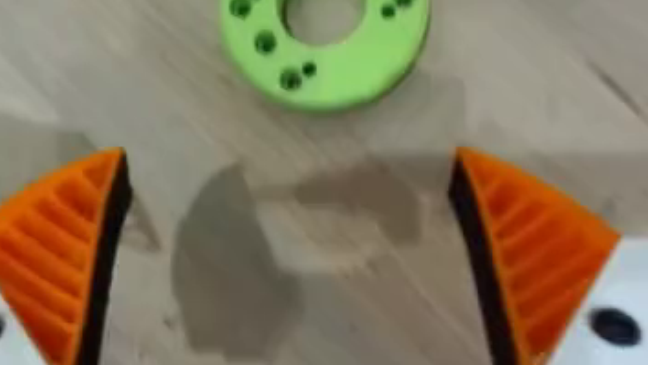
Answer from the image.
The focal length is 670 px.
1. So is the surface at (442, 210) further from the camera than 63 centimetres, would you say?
Nope
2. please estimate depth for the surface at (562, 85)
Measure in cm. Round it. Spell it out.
Twenty-nine centimetres
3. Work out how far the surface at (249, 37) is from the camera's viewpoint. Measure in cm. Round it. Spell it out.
Twenty-eight centimetres
